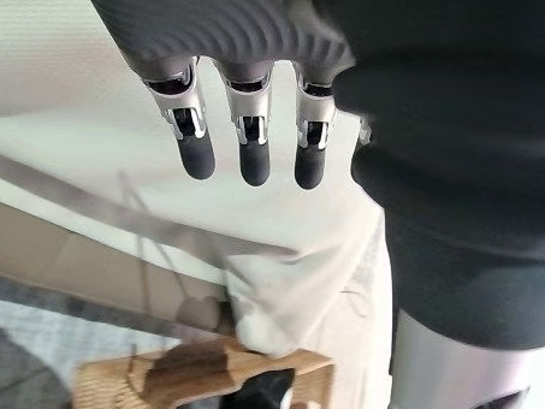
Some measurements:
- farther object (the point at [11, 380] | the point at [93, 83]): the point at [11, 380]
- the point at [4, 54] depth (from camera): 19.7 cm
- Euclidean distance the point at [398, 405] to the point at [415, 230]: 4.0 cm
